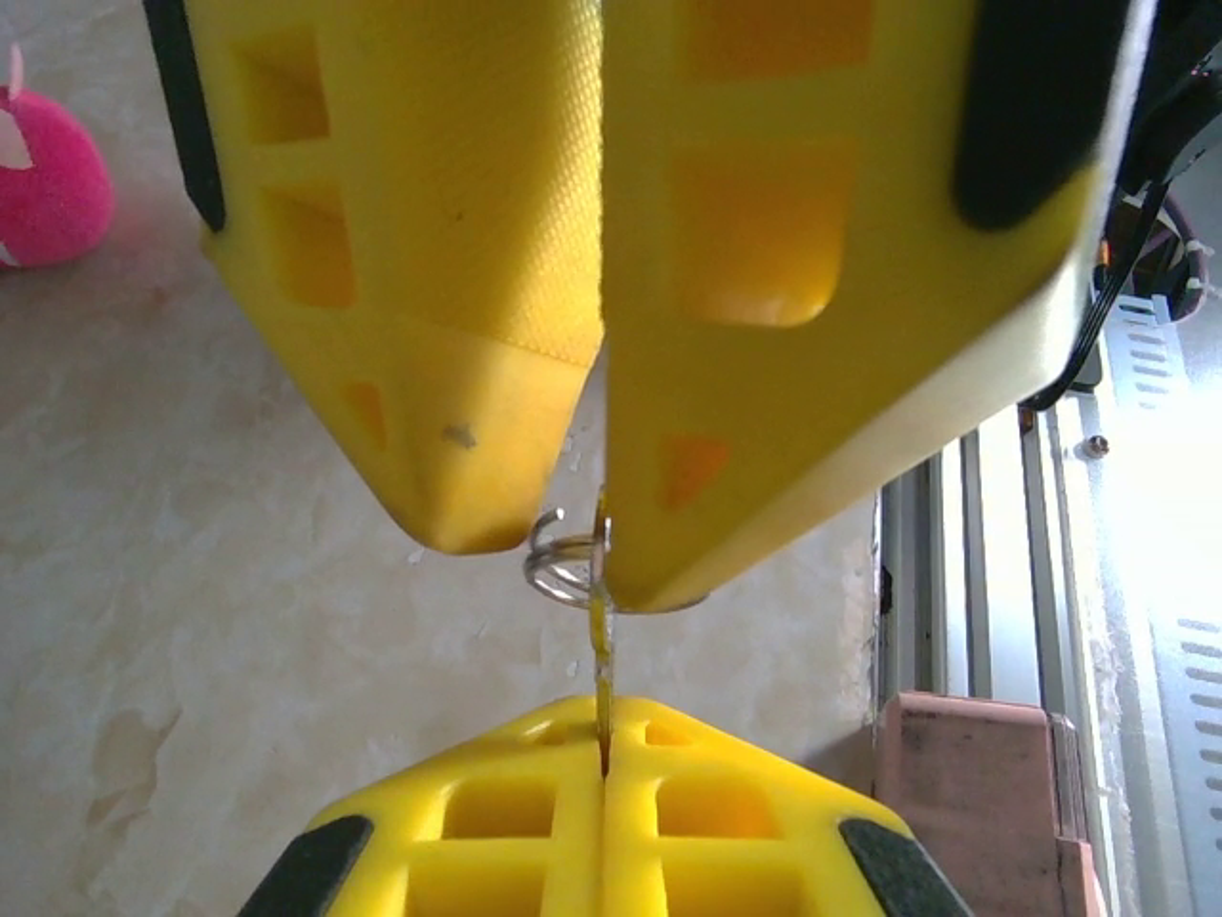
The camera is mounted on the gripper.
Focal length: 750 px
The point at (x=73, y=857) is 0.0 centimeters above the tabletop.
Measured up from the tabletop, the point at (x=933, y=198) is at 27.8 centimeters.
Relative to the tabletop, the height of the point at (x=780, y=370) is 26.8 centimeters.
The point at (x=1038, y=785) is 5.9 centimeters above the tabletop.
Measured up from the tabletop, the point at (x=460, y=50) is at 26.5 centimeters.
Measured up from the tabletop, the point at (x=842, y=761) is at 0.0 centimeters.
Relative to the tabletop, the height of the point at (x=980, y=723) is 5.4 centimeters.
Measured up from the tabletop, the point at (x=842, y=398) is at 26.9 centimeters.
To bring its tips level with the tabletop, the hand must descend 20.5 centimeters.
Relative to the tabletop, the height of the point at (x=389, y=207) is 26.1 centimeters.
